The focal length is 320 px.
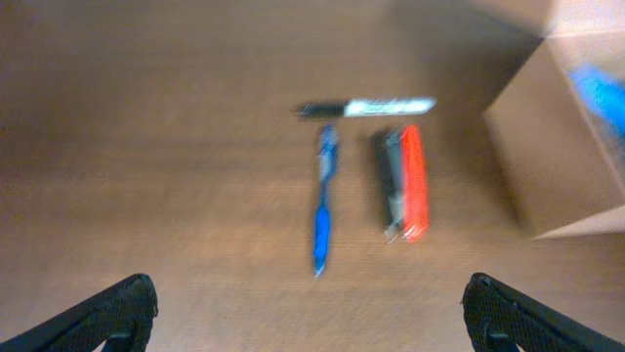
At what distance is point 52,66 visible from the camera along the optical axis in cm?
37.7

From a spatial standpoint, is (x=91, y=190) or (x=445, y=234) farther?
(x=91, y=190)

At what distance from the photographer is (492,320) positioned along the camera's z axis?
81 millimetres

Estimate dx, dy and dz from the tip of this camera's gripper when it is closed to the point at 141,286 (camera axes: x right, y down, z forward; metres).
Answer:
(-0.047, -0.003, -0.007)

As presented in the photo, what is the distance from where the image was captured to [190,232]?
0.29 metres

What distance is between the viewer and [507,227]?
0.913 feet

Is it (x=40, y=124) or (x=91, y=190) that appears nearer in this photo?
(x=91, y=190)

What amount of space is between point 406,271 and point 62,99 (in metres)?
0.41

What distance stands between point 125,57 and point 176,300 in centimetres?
29.3

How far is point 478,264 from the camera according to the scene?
0.878 feet

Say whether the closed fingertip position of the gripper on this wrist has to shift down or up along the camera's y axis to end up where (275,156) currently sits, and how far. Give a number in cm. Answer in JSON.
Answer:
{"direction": "up", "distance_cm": 5.4}

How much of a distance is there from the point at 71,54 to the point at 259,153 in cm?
28.0

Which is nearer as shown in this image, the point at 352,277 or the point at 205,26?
the point at 352,277

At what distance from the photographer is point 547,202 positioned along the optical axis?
25.1 centimetres

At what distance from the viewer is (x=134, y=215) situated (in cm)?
29.9

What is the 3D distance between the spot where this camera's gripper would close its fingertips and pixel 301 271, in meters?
0.18

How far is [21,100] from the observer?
0.36 meters

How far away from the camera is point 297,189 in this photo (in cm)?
30.2

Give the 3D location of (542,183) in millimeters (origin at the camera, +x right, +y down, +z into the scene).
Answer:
(184, 5, 253)

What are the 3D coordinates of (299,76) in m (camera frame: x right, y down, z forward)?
(-0.016, -0.112, 0.353)

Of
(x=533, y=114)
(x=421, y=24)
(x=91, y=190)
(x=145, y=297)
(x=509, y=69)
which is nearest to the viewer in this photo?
(x=145, y=297)

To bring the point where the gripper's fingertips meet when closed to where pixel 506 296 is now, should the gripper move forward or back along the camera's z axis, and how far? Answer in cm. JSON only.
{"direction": "back", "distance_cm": 1.9}

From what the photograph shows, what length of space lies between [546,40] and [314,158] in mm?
208

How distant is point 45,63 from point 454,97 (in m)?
0.48

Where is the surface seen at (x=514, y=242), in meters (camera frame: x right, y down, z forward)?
(0.174, 0.057, 0.273)

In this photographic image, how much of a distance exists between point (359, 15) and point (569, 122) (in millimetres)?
260

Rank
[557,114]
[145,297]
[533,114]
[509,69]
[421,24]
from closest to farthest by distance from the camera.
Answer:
[145,297]
[557,114]
[533,114]
[509,69]
[421,24]
